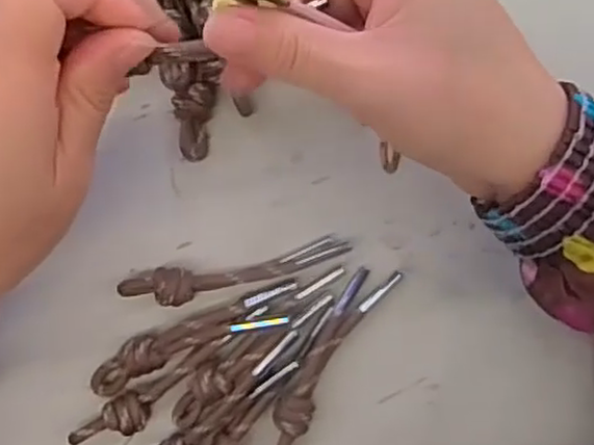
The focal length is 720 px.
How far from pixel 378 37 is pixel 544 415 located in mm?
179

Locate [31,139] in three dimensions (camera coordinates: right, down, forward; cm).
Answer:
(-7.7, -2.4, 21.7)

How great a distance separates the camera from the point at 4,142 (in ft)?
0.695

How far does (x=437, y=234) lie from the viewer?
311mm

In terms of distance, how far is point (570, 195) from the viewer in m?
0.219

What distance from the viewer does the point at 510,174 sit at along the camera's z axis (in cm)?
22.3

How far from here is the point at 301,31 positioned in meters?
0.218

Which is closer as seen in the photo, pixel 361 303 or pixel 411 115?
pixel 411 115

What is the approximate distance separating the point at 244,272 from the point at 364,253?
0.170 ft

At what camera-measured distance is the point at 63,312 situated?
11.98 inches

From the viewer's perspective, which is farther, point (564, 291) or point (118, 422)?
point (118, 422)

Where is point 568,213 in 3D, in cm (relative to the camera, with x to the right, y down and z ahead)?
(8.6, -0.3, 22.4)

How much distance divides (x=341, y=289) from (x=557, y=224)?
0.342 feet

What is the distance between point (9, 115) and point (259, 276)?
0.124 metres

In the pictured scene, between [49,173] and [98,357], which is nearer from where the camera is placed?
[49,173]

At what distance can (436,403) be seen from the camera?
0.309 m

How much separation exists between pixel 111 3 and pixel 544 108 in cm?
13.3

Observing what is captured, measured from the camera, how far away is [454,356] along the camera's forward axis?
12.16 inches

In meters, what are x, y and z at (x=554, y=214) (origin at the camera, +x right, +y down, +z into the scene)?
(0.082, -0.002, 0.226)

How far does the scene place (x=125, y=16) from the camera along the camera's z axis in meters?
0.217

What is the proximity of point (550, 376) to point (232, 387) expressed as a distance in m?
0.133
